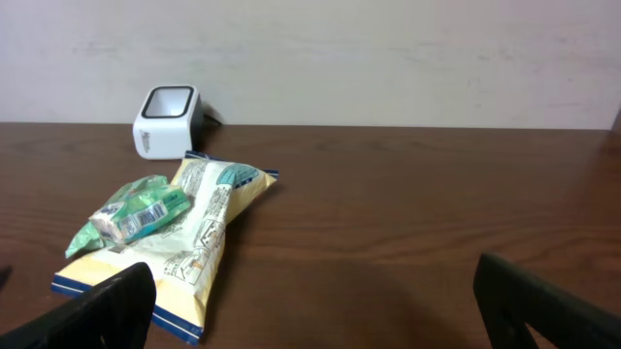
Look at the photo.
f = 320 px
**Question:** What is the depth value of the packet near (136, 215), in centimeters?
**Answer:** I'd say 29 cm.

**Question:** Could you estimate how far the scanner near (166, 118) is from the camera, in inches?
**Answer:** That's 19 in.

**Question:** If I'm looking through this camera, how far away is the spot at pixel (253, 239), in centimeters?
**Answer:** Depth: 34 cm.

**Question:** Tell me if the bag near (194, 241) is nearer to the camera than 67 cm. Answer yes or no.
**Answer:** Yes.

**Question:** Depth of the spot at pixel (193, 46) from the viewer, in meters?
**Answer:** Looks like 0.54 m.

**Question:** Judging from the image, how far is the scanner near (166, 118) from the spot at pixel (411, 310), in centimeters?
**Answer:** Straight line: 42 cm.

